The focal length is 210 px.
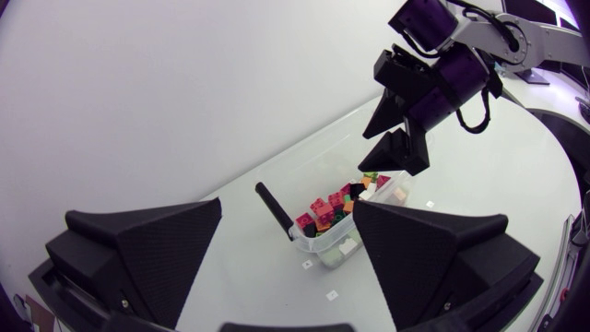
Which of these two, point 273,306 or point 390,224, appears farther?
point 273,306

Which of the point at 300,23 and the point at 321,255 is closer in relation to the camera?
the point at 321,255

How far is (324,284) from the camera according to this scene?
1.064 feet

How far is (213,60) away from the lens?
49.6 centimetres

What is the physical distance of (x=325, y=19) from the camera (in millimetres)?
586

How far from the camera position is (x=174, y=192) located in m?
0.584

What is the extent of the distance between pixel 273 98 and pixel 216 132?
0.200 m

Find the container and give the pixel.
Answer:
(317, 234)

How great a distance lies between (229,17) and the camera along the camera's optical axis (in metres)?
0.460

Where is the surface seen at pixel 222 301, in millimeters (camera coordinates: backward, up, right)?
(-338, -313, -132)

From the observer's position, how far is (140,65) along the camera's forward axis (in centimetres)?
39.9

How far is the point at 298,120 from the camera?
2.287 ft

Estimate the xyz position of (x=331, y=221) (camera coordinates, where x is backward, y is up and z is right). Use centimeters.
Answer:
(-40.2, -14.5, 9.2)

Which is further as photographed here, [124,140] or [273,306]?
[124,140]

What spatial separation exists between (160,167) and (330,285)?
0.535 metres

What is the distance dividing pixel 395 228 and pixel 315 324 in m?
0.334

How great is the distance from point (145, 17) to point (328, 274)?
70.5 centimetres

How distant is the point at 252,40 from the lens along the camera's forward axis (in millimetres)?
519
